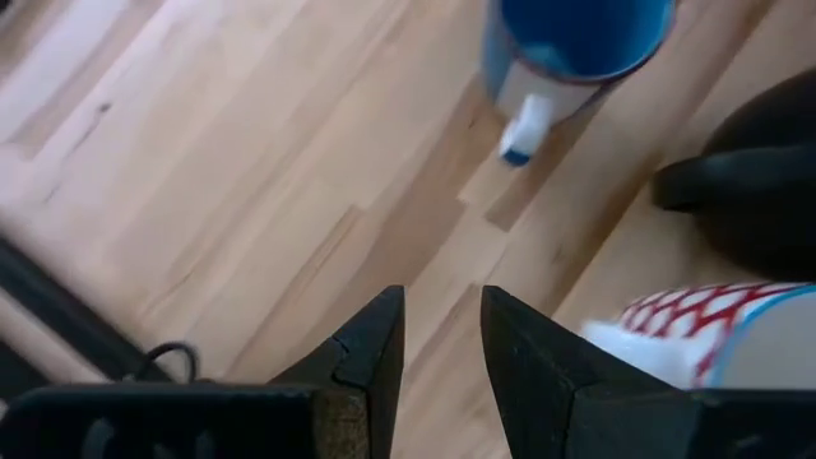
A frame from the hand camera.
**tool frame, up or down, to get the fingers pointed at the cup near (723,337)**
down

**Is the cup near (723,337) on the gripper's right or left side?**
right

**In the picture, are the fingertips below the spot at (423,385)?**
no

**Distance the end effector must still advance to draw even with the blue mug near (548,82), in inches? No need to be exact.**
4

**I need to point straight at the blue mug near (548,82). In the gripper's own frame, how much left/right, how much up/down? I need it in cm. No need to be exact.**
6 to the right, 6 up

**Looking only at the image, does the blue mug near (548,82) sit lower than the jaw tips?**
no

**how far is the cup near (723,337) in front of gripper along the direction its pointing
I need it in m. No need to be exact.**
0.02

